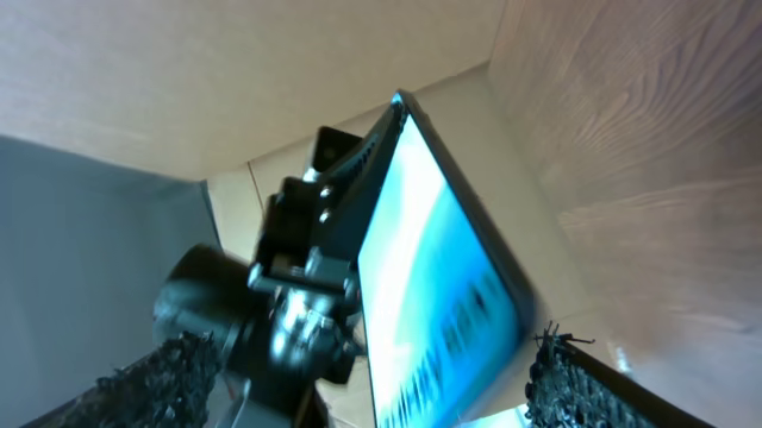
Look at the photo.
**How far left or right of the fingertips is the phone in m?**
0.018 metres right

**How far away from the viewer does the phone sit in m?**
approx. 0.098 metres

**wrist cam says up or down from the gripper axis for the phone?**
up

